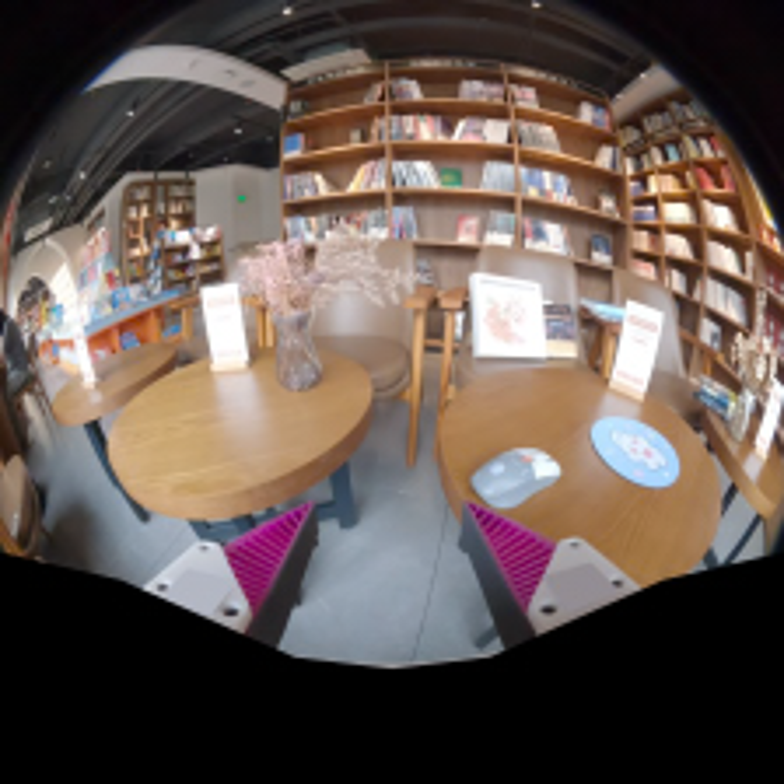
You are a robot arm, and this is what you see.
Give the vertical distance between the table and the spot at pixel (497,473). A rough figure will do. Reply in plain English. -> Measured up from the table, the spot at pixel (497,473) is at 34 mm.
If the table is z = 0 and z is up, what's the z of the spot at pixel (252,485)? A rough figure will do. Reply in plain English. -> Relative to the table, the height of the spot at pixel (252,485) is 0 mm.
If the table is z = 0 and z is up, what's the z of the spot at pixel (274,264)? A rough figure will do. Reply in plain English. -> Relative to the table, the height of the spot at pixel (274,264) is 244 mm.
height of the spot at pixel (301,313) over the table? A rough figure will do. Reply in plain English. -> Relative to the table, the height of the spot at pixel (301,313) is 146 mm.
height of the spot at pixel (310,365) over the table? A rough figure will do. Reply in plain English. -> Relative to the table, the height of the spot at pixel (310,365) is 42 mm.
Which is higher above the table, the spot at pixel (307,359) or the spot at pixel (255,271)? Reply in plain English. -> Of the spot at pixel (307,359) and the spot at pixel (255,271), the spot at pixel (255,271) is higher.
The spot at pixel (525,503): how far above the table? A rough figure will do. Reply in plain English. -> Relative to the table, the height of the spot at pixel (525,503) is 0 mm.
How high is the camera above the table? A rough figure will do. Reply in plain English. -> The lens's height over the table is 269 mm.
